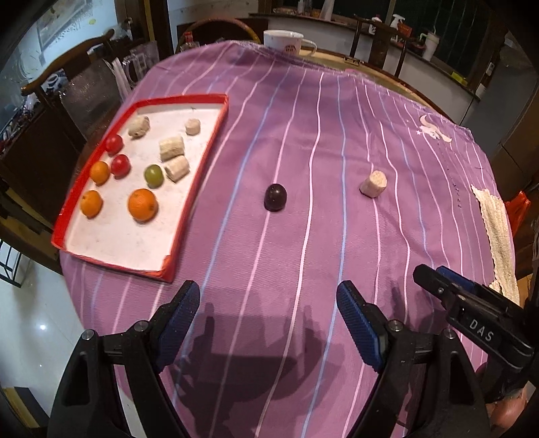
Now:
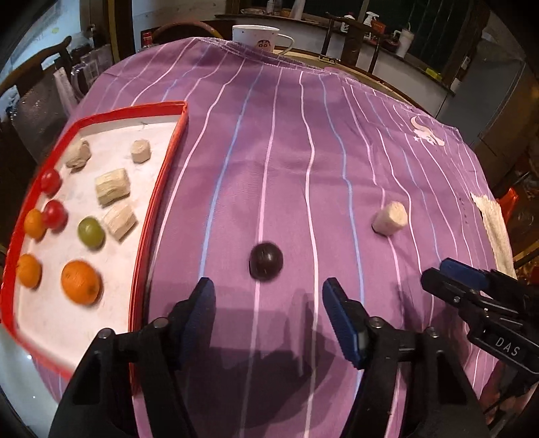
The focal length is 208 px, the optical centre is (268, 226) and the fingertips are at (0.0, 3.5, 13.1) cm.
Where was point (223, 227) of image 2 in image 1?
[249, 176]
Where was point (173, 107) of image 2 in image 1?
[217, 97]
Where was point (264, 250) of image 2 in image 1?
[274, 187]
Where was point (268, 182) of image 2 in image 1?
[284, 152]
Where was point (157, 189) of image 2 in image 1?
[206, 151]
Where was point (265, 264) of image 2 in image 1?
[274, 195]
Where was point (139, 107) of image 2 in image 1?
[190, 96]
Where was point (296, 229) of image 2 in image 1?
[300, 182]
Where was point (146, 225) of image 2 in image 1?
[197, 173]
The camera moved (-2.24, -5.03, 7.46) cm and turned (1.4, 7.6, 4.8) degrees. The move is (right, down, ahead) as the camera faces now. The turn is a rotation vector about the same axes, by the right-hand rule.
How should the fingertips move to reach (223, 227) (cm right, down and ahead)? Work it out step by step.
Same point in image 1: (249, 176)
Lens distortion: small
Corrected for the turn = (249, 176) rotated by (-1.4, -7.6, -4.8) degrees = (217, 183)
Parallax in y = 183 - 227 = -44 px
Pixels from centre = 183 - 226 = -43 px
Depth = (focal length * move down - pixels from centre * move ahead) / parallax = (208 * (-5.03) - (-43) * 7.46) / (-44) = (-1046.24 - (-320.78)) / (-44) = -725.46 / (-44) = 16.5 cm
Right of the camera = (x - centre x) * depth / focal length = (223 - 268) * 16.5 / 208 = -3.6 cm
Down from the camera = (y - centre y) * depth / focal length = (227 - 226) * 16.5 / 208 = 0.1 cm
Offset = (right, down, depth) - fingertips = (-3.6, 0.1, 16.5) - (0.0, 3.5, 13.1) = (-3.6, -3.4, 3.4) cm
If I closed now, would that point be between the fingertips? no
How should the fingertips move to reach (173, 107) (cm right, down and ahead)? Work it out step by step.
Same point in image 1: (217, 97)
Lens distortion: too large to triangulate
Estimated depth: about 20.8 cm
Right of the camera: about -11.9 cm
Down from the camera: about -14.9 cm
Offset = (right, down, depth) - fingertips = (-11.9, -14.9, 20.8) - (0.0, 3.5, 13.1) = (-11.9, -18.4, 7.7) cm
If I closed now, would that point be between the fingertips? no
